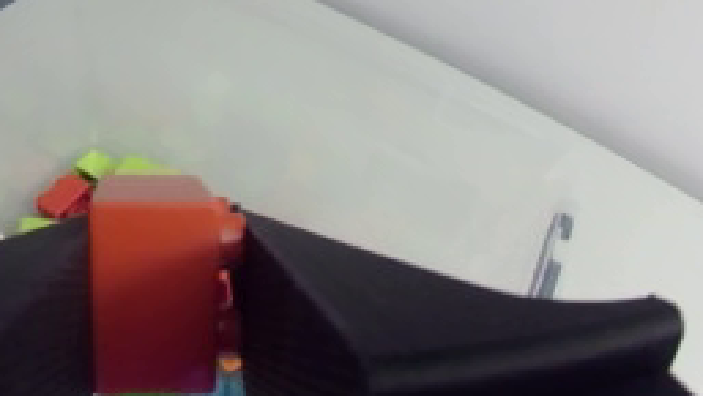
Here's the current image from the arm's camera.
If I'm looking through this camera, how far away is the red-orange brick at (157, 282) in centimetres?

9.0 cm

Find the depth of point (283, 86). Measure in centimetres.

29.2 cm

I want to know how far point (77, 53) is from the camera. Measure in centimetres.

32.0 cm

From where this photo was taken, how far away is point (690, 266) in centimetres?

47.1 cm

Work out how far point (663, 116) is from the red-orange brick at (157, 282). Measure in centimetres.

52.2 cm

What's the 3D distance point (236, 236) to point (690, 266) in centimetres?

49.1 cm

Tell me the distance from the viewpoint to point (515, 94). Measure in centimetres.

56.1 cm

